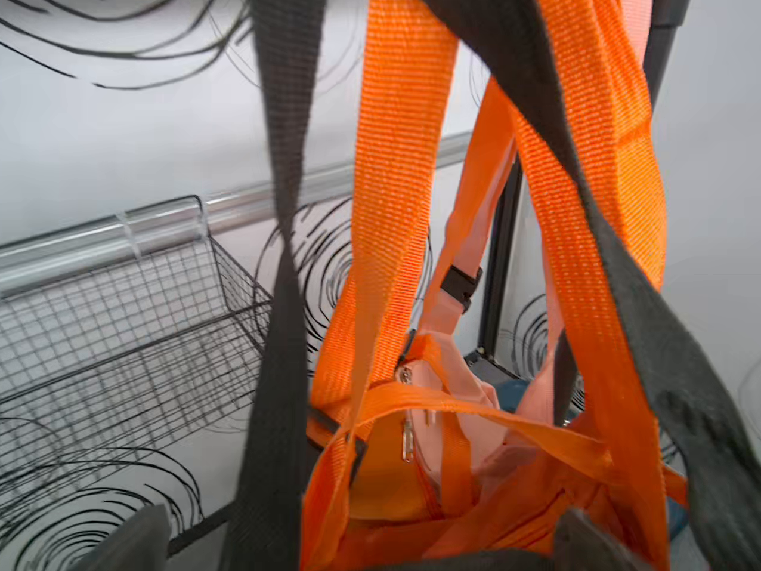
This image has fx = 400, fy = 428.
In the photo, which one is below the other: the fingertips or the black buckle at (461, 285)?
The fingertips

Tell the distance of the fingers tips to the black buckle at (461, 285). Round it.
Approx. 11 in

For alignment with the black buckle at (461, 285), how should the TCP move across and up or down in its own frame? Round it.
4 in right and 3 in down

